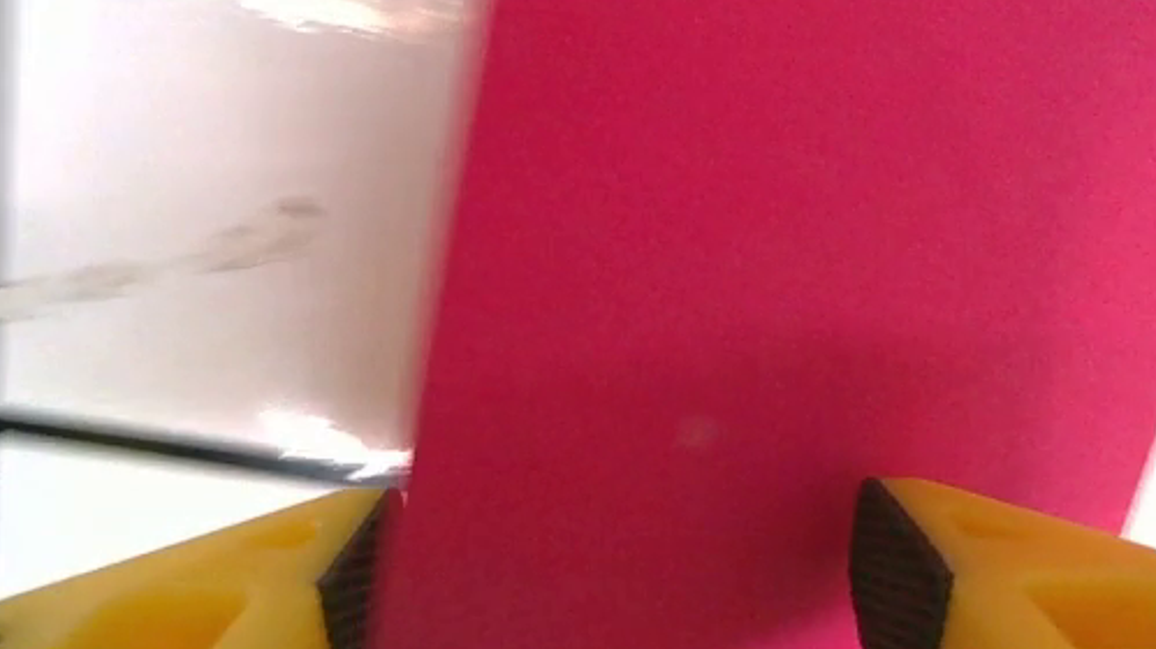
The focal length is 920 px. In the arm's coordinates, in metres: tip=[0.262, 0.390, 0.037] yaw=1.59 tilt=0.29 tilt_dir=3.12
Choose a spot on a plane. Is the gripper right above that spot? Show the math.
Plane: at (846, 161)
Going straight down, the gripper lands at: (628, 478)
Gap right in the image ≈ 0.025 m
Gap up in the image ≈ 0.035 m
Image right, in the arm's axes = (cos(yaw), sin(yaw)) = (cos(1.59), sin(1.59)) = (-0.019, 1.000)
Image up, in the arm's axes = (-sin(yaw), cos(yaw)) = (-1.000, -0.019)
Move = gap right × image right + gap up × image up = 0.025 × (-0.019, 1.000) + 0.035 × (-1.000, -0.019) = (-0.035, 0.024) m
Goal = tip + move = (0.262, 0.390) + (-0.035, 0.024) = (0.227, 0.414) m
Length of the move = √((-0.035)² + 0.024²) = 0.042 m
Lined up (within 0.02 m)? 0.042 ≥ 0.02, so no
